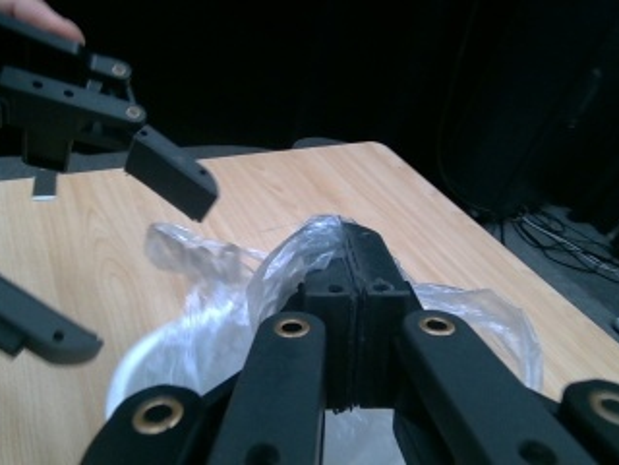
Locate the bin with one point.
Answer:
[147,359]

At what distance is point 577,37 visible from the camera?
1.297 meters

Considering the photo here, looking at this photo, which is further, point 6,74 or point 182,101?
point 182,101

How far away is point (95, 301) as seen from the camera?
0.355m

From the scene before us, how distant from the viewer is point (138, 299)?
14.43 inches

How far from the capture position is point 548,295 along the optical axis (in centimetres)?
51.2

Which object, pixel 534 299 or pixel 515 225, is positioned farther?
pixel 515 225

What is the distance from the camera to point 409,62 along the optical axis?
1429 millimetres

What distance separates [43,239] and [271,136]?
1.182m

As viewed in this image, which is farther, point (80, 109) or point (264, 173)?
point (264, 173)

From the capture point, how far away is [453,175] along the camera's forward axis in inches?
66.74

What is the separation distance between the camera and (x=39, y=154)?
171 mm

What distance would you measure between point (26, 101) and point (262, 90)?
129.2 cm

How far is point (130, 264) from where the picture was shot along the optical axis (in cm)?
39.4

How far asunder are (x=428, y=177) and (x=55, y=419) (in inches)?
64.80

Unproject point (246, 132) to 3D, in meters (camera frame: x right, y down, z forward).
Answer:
(-0.219, -0.346, 1.459)

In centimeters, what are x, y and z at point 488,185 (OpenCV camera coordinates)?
(69.7, -18.5, 164.6)

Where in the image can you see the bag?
(300, 248)

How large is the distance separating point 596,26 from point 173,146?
1.538 m
